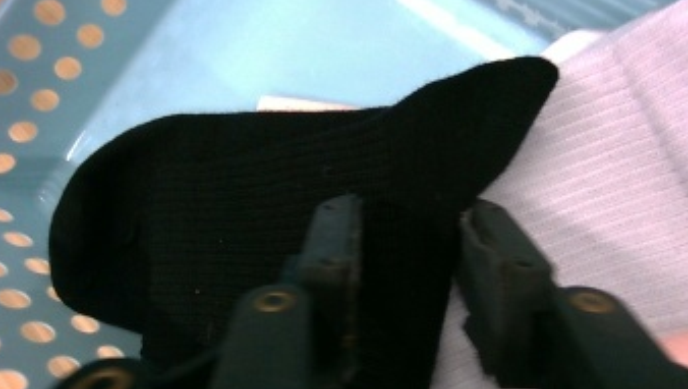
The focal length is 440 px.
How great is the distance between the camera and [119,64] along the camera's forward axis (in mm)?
184

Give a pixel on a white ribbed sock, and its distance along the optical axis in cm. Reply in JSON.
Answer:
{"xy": [652, 184], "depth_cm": 9.9}

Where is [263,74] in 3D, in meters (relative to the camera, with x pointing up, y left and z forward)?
(0.045, 0.030, 0.170)

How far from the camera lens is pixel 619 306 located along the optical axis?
6.3 centimetres

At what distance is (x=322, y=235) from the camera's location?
8.4 centimetres

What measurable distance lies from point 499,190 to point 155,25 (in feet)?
0.513

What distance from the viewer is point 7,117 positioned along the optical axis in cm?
16.7

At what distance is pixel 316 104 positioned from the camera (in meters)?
0.153

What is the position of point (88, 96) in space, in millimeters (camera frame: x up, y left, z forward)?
(39, 102, 183)

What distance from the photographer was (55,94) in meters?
0.174

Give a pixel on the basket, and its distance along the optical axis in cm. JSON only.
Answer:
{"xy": [1, 92], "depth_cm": 16.1}

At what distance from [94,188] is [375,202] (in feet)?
0.367

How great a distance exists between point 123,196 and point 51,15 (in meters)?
0.066

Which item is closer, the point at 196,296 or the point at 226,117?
the point at 196,296

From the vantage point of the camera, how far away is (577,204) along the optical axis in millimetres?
105

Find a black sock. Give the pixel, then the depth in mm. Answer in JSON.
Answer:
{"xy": [224, 204], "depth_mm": 131}

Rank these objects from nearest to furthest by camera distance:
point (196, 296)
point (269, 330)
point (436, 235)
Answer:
1. point (269, 330)
2. point (436, 235)
3. point (196, 296)

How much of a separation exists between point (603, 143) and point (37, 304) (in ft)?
0.564

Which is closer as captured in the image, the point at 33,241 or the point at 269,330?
the point at 269,330

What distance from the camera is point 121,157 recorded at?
0.162 meters
